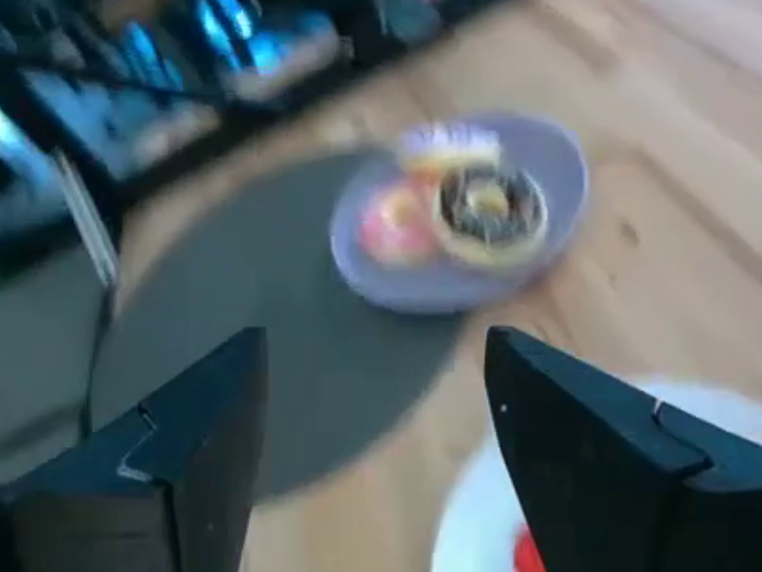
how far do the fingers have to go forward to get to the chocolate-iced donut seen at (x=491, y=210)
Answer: Looks like 0.305 m.
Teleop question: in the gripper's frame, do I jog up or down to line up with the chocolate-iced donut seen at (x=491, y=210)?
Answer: Move the gripper down.
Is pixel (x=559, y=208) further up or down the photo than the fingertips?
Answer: In the photo, pixel (x=559, y=208) appears further up.
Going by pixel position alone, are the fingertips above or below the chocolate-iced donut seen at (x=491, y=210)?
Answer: The fingertips appear below the chocolate-iced donut seen at (x=491, y=210) in the image.
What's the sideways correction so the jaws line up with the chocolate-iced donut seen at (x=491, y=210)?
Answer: 0.096 m right.
